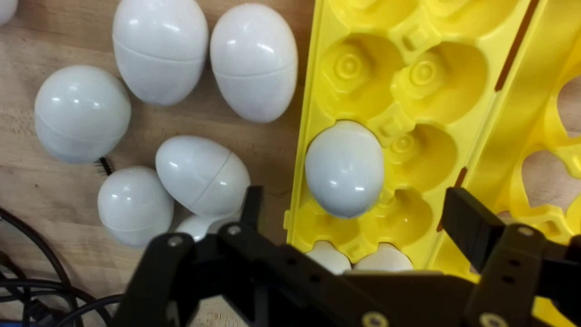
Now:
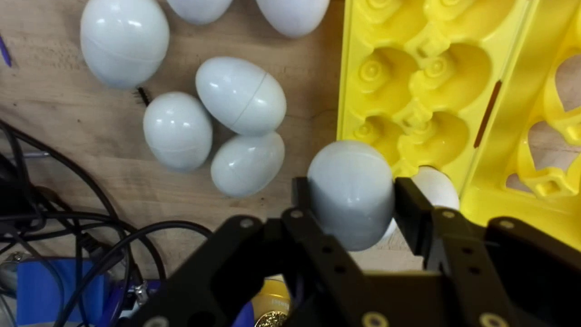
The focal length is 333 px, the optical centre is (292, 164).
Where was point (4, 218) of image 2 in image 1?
out of view
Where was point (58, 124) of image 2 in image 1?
[14, 187]
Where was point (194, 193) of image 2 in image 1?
hidden
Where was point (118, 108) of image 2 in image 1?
[78, 175]
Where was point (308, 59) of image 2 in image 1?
[277, 138]
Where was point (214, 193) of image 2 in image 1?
hidden
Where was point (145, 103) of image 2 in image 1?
[106, 173]
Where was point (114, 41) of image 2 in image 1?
[67, 121]
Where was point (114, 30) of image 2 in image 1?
[68, 111]
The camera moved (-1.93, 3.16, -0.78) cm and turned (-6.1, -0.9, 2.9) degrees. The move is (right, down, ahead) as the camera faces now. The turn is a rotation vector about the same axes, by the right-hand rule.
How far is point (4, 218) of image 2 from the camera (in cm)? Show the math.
In image 1: out of view, so can't triangulate
Depth ~ 25.2 cm
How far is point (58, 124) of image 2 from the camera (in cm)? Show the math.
In image 1: (14, 187)
Lens distortion: small
Without the rotation = (14, 187) rotated by (6.1, 0.9, -2.9) degrees = (24, 165)
Shift in y = 165 - 124 = 41 px
Pixels from centre = 165 - 164 = 1 px
Depth = (focal length * move down - pixels from centre * move ahead) / shift = (333 * 3.16 - 1 * (-0.78)) / 41 = (1052.28 - (-0.78)) / 41 = 1053.06 / 41 = 25.7 cm
